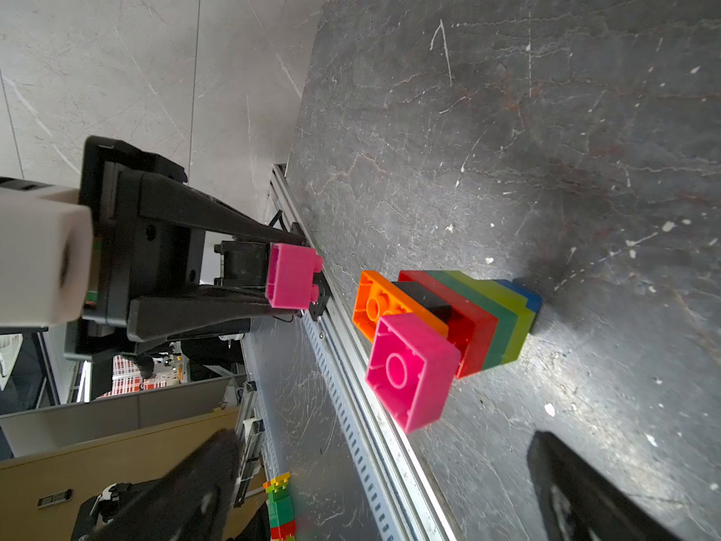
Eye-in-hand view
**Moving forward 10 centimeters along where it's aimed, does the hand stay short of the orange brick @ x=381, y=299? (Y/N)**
N

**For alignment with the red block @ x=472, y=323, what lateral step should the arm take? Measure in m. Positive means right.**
+0.043

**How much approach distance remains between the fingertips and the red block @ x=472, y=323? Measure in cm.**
6.9

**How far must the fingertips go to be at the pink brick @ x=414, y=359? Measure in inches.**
1.4

